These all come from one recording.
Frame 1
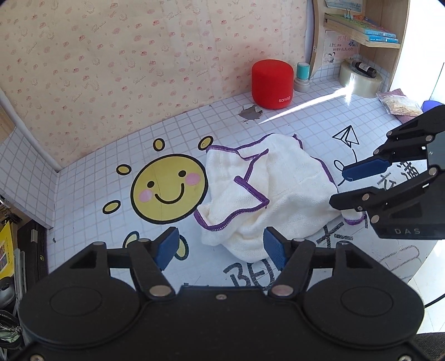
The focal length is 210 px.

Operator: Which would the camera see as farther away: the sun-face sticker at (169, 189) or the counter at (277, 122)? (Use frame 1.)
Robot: counter
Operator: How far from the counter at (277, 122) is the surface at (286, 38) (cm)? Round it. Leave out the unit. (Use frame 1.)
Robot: 18
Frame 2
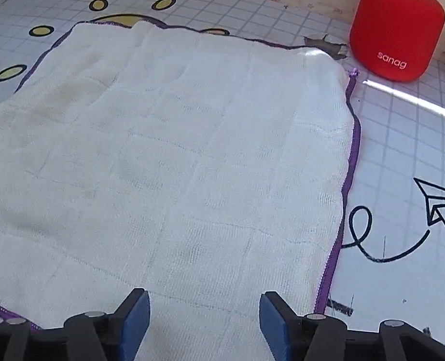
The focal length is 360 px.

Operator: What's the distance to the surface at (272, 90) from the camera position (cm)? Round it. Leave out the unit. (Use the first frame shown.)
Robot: 32
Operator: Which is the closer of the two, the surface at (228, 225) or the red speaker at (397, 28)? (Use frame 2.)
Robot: surface at (228, 225)
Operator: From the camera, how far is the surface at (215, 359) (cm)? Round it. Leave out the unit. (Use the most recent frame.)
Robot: 16
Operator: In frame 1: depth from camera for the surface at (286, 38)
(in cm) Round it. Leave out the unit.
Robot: 32
